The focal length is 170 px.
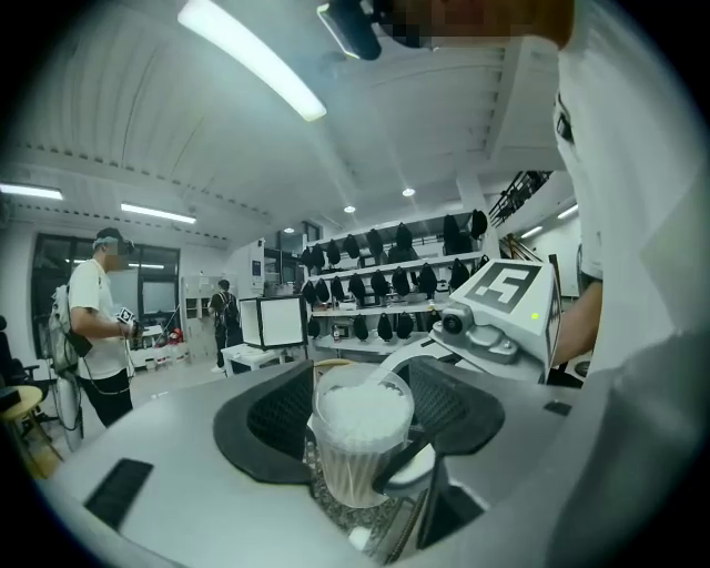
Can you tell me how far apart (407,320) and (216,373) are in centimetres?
309.4

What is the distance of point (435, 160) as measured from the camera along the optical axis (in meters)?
1.855

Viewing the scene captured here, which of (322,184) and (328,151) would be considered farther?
(322,184)

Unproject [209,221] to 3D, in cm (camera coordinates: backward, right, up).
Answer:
(-259.4, -301.9, 122.3)

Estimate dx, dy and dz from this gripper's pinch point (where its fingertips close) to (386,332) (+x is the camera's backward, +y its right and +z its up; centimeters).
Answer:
(-141.6, 25.1, -42.2)

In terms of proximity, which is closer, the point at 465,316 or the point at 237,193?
the point at 465,316

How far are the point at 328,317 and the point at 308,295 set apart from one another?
0.381 m

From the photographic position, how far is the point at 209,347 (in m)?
2.722

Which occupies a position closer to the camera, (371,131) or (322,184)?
(371,131)

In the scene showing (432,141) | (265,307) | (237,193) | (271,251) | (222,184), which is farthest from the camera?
(271,251)

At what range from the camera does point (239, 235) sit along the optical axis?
3503mm

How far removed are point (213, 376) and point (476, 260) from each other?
3904 millimetres

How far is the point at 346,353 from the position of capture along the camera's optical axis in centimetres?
243.8

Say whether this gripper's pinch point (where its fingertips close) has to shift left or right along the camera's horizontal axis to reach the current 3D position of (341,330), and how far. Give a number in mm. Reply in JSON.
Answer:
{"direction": "left", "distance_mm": 223}

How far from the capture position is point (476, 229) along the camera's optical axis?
1.199 meters

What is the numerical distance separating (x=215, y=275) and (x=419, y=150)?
15.260 ft

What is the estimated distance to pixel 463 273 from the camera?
1.253 meters

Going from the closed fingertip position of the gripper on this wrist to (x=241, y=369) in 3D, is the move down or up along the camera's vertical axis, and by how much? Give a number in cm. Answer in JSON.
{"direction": "down", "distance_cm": 89.9}

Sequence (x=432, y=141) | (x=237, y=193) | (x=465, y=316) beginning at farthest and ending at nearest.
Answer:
(x=237, y=193) > (x=432, y=141) > (x=465, y=316)

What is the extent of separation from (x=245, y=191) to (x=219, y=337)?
7.676 ft

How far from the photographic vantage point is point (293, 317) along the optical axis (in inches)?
53.46

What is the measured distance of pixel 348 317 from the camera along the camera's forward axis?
1.998 m

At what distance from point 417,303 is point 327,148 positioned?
1970 mm

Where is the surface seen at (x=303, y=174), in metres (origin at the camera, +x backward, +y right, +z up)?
(-2.006, -0.764, 1.474)

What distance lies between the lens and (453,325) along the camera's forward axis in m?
0.129

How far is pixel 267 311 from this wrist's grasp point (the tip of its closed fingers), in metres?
1.444

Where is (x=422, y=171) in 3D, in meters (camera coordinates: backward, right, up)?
(-2.070, 0.905, 1.593)
